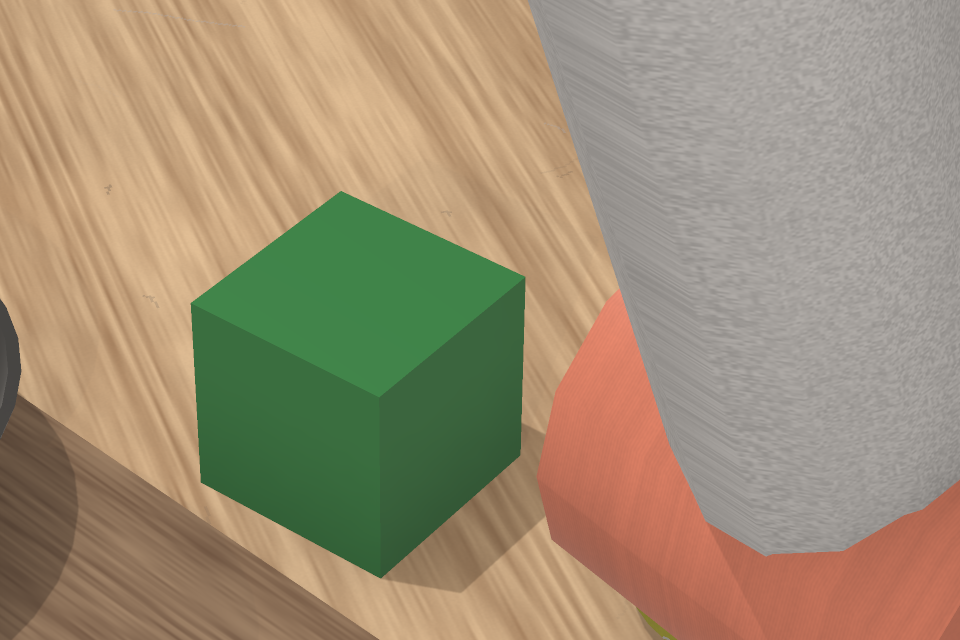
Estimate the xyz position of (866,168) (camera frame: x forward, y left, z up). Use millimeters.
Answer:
(427, -53, 21)

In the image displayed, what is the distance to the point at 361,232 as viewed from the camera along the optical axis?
731 millimetres

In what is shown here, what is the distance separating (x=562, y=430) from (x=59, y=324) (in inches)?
11.21

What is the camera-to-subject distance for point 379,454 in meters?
0.694

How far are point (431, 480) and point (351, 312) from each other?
44 millimetres

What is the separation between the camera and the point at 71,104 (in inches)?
34.04

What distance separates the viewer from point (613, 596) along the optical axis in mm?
714

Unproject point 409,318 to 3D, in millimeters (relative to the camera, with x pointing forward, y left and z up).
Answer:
(706, 16, 0)

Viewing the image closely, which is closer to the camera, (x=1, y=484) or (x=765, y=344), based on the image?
(x=765, y=344)

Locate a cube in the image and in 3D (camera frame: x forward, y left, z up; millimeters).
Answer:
[359,381], at (688, 26, -14)

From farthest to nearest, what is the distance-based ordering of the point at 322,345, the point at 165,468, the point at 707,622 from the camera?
the point at 165,468 → the point at 322,345 → the point at 707,622

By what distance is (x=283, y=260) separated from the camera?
0.722 meters

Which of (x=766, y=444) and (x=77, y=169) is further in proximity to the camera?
(x=77, y=169)

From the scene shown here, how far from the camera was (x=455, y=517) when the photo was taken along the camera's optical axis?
0.735 meters

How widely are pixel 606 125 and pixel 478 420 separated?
0.991 ft

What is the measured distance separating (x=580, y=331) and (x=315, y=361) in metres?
0.114

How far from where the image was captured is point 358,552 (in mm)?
718

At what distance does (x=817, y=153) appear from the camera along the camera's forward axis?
0.421 meters
